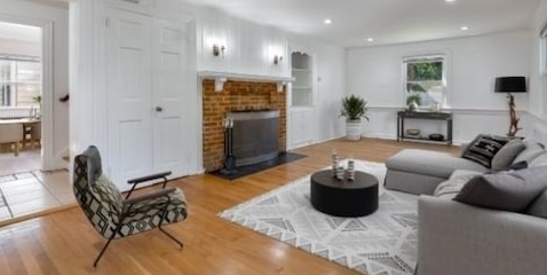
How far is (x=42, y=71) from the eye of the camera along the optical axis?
5199 mm

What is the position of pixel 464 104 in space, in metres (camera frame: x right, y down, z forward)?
(4.44, -0.76, 7.13)

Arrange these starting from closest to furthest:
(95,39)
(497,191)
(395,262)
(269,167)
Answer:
(497,191) → (395,262) → (95,39) → (269,167)

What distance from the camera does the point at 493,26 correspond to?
5997 millimetres

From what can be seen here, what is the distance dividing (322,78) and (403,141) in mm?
2576

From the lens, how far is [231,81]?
216 inches

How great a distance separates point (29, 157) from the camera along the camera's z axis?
20.7ft

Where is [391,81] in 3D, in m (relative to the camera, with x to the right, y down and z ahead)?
(3.11, -1.45, 8.16)

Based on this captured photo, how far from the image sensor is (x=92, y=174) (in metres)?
2.41

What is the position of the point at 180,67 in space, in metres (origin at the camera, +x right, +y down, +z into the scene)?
(-1.30, -1.00, 4.68)

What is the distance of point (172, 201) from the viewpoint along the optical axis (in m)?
2.62

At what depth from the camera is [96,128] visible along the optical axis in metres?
3.89

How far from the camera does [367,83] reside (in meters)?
8.58

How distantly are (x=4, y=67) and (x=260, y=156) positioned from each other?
657cm

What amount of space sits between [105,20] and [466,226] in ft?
13.6

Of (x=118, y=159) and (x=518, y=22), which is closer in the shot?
(x=118, y=159)

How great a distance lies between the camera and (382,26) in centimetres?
611

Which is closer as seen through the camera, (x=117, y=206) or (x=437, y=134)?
(x=117, y=206)

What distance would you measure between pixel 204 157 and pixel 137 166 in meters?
1.03

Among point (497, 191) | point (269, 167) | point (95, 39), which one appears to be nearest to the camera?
point (497, 191)

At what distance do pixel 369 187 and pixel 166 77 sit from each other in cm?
308

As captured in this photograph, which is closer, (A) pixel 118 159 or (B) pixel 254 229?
(B) pixel 254 229

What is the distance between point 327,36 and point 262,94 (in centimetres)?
221
